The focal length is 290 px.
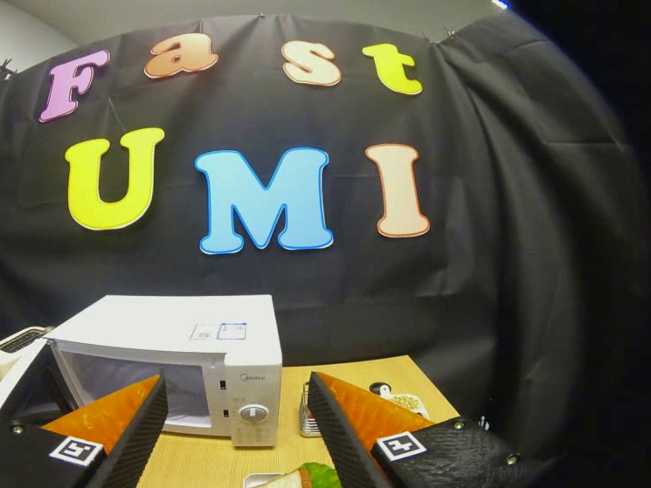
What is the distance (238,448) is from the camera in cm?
36.1

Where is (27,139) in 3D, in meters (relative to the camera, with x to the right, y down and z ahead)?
(-0.893, -0.438, 0.441)

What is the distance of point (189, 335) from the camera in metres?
0.379

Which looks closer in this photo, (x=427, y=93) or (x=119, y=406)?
(x=119, y=406)

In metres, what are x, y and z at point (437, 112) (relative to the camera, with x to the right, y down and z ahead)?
(0.430, -0.504, 0.817)

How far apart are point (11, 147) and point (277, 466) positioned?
123.7 centimetres

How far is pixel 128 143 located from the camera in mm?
570

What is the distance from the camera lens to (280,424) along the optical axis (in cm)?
44.8

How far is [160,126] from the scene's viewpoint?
59.8 cm

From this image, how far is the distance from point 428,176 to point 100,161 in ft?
3.126

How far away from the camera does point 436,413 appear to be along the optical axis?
0.486 m

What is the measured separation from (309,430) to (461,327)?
641 mm

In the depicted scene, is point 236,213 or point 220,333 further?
point 236,213

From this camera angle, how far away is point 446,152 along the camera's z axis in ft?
2.680

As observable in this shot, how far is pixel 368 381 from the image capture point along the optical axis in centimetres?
63.4

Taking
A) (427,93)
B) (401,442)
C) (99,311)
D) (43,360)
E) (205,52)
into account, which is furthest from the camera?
(427,93)

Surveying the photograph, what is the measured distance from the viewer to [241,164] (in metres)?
0.669

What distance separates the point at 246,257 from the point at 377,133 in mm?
558

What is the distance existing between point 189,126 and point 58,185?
0.436 metres

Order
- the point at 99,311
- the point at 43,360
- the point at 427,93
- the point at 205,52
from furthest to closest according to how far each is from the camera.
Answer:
1. the point at 427,93
2. the point at 205,52
3. the point at 99,311
4. the point at 43,360

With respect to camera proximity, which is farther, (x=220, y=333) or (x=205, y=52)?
(x=205, y=52)

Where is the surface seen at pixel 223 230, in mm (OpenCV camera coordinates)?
(-253, -39, 664)

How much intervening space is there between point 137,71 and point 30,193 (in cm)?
55.8
